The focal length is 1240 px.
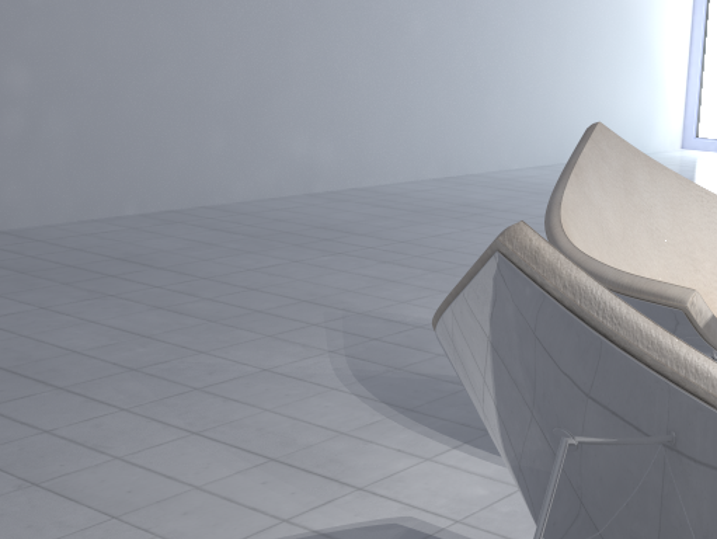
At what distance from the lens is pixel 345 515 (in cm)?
257

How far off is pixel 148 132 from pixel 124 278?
1657 millimetres

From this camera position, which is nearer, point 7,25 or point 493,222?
point 7,25

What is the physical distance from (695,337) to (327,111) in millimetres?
4778

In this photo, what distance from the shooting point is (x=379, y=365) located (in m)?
3.69

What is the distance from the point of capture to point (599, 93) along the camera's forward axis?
10010 millimetres

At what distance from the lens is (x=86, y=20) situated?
5749 mm

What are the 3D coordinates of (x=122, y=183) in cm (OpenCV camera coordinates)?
(-116, -43, 610)

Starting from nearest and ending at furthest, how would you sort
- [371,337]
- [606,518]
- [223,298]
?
[606,518], [371,337], [223,298]

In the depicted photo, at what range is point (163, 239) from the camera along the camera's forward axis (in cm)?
555

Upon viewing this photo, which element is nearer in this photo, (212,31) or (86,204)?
(86,204)

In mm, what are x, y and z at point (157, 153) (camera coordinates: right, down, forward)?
(-1016, -586, 6254)

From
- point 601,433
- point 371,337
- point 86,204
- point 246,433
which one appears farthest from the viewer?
point 86,204

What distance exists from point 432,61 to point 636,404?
674cm

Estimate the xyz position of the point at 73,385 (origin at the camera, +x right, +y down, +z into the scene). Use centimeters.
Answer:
(-76, 31, 334)

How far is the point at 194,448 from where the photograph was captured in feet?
9.55

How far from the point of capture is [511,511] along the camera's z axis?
8.65 ft

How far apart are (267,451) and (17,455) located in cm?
56

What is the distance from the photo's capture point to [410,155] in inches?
316

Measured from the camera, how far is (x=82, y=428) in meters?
3.00

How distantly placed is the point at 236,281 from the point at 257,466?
1.99 m

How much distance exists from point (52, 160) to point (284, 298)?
1.79 meters

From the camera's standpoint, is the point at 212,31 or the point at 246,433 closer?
the point at 246,433
